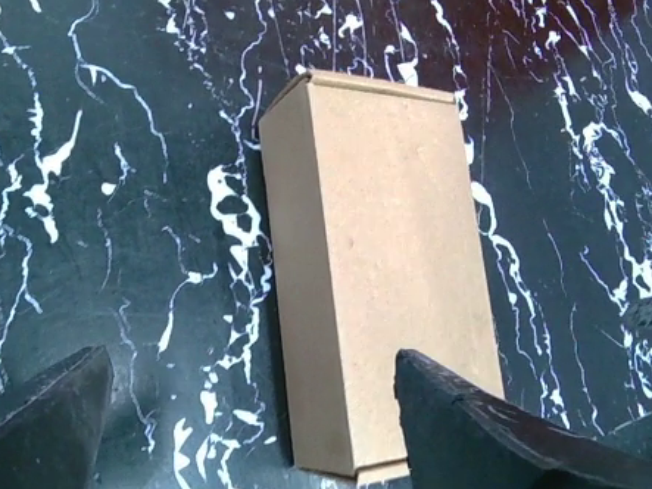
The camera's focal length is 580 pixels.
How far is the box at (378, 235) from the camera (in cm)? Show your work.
True size ~ 18.0 cm
Opposite edges: (362, 79), (403, 473)
Size in the image = sqrt((403 - 362)**2 + (473 - 79)**2) = 396 px
Distance from the camera = focal length * true size / size in the image = 580 * 18.0 / 396 = 26.4 cm
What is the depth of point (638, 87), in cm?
47.0
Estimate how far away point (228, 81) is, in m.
0.30
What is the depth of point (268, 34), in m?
0.32
